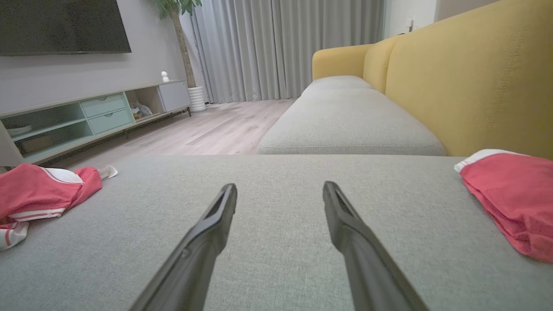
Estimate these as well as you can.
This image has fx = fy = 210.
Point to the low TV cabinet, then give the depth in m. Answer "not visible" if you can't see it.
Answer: column 87, row 117, 1.8 m
